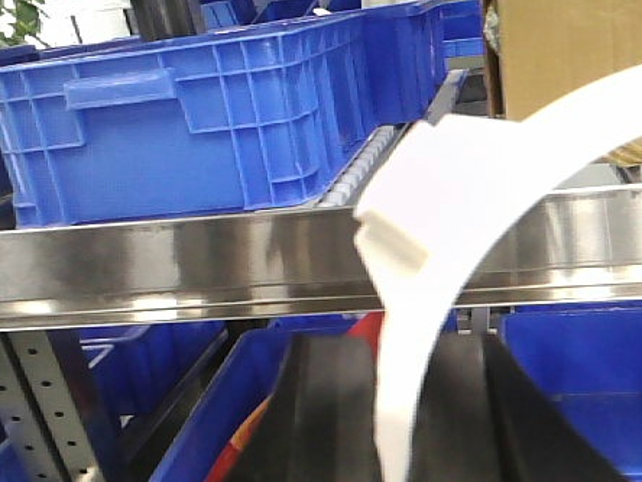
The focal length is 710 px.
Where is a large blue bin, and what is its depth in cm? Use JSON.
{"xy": [208, 122], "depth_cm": 67.2}
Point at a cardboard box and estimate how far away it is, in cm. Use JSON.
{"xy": [577, 23], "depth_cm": 66.9}
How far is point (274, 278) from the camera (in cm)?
65.3
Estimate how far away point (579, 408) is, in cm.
129.2
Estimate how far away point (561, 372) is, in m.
1.312
